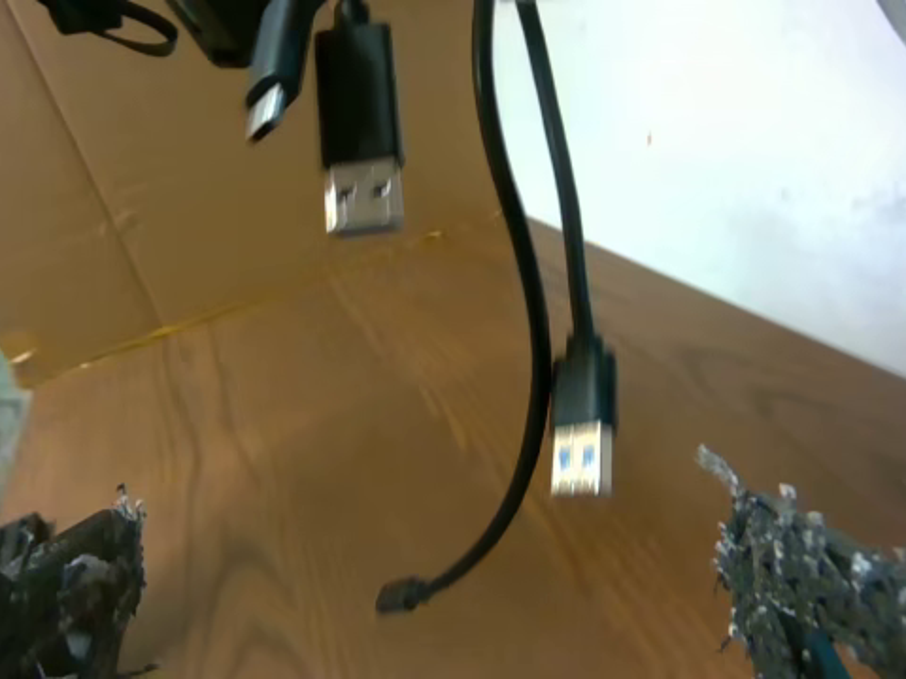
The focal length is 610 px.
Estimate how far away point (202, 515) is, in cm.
56.5
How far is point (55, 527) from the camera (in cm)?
59.7
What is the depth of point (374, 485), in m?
0.55
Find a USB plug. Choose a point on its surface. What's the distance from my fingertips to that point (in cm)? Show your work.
Where the fingertips would meet: at (411, 560), depth ≈ 9.5 cm
USB plug: at (353, 48), depth ≈ 10.8 cm
Ahead = object depth − fingertip depth = 10.8 − 9.5 = 1.3 cm
Right of the fingertips ≈ -1.0 cm
Down from the fingertips ≈ -8.6 cm
Distance = √(ahead² + right² + down²) = √(1.3² + (-1.0)² + (-8.6)²) = 8.8 cm
